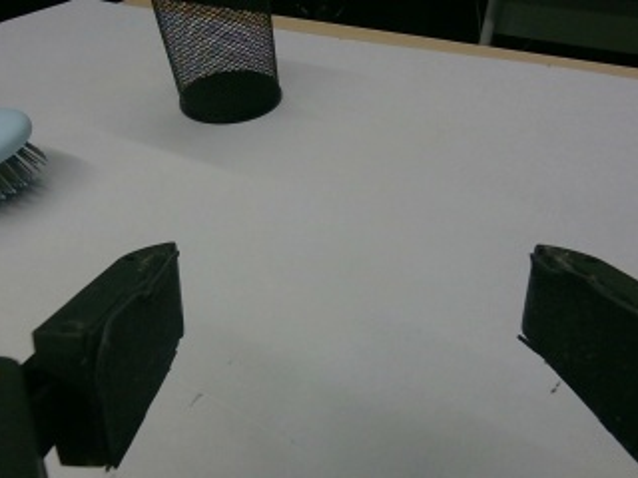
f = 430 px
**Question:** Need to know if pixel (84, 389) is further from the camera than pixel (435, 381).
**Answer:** no

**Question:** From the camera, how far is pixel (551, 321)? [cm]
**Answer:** 9

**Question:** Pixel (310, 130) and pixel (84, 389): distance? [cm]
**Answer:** 28

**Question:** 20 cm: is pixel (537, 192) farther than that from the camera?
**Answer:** yes

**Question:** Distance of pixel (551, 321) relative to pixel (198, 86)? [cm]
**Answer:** 29

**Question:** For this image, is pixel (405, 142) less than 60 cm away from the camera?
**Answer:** yes

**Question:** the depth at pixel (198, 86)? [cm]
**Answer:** 31

